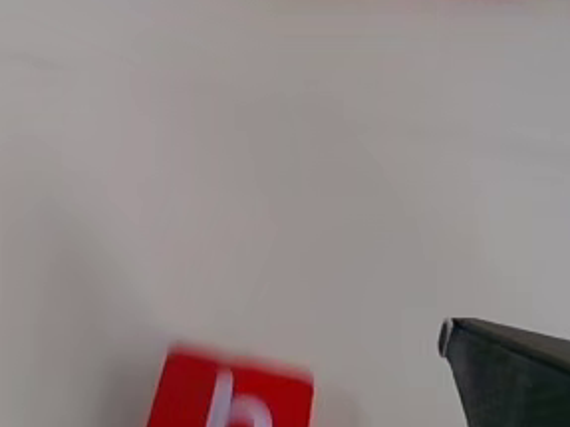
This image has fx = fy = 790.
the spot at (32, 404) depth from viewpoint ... 6.3 inches.
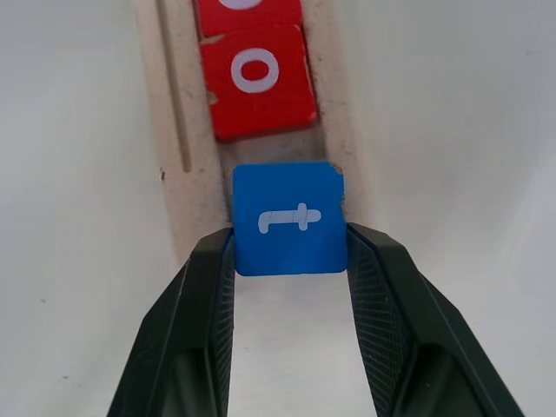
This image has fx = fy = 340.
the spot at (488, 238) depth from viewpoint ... 4.7 inches.
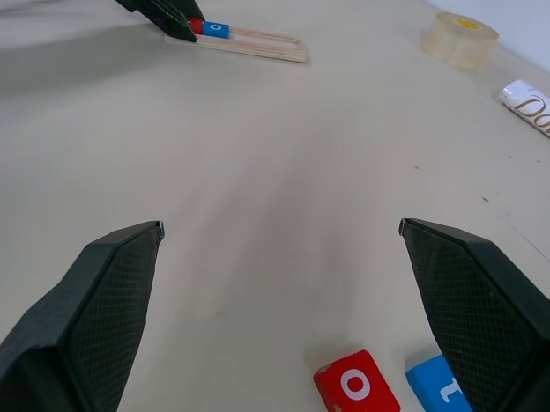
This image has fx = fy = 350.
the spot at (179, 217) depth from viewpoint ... 8.6 inches.
